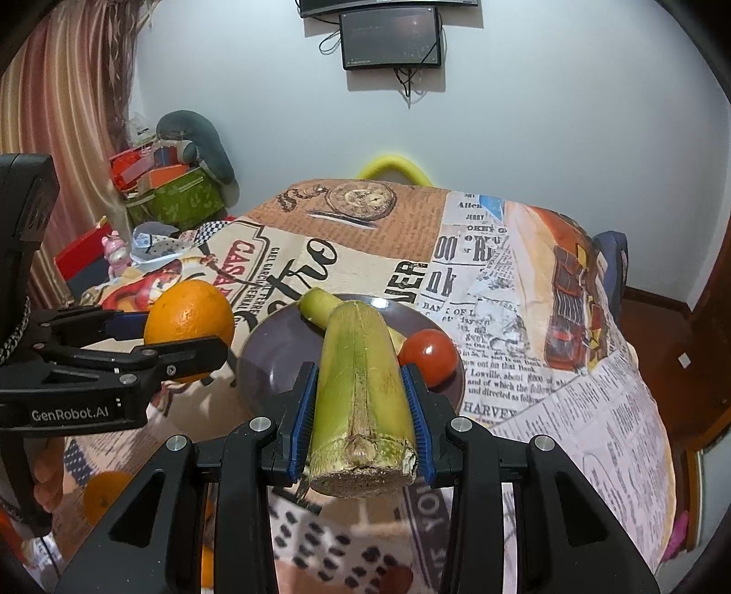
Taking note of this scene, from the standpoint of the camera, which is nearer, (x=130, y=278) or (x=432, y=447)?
(x=432, y=447)

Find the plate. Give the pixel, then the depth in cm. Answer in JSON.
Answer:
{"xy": [269, 360], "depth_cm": 23.9}

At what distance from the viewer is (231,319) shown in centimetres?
15.3

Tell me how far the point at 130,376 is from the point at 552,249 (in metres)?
0.470

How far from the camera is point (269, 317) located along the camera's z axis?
0.889ft

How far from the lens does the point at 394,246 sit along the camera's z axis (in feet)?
1.370

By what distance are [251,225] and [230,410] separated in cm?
33.0

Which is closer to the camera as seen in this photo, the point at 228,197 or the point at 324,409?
the point at 324,409

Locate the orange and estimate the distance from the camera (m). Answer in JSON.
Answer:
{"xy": [190, 320], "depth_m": 0.131}

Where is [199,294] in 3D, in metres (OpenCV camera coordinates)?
(-0.088, -0.005, 0.140)

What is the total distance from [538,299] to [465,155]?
38.73 inches

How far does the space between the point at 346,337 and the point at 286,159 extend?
1389 mm

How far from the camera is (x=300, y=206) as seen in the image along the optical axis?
475mm

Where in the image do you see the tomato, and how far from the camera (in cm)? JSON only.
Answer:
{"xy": [429, 356], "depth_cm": 20.9}

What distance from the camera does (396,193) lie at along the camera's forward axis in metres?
0.512

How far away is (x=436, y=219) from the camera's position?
17.61 inches

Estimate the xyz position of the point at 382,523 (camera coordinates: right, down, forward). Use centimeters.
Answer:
(1.7, 14.7, 14.6)

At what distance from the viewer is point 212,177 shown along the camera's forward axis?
4.351 ft

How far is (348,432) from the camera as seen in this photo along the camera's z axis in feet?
0.231

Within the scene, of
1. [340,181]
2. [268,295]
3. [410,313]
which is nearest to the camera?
[410,313]
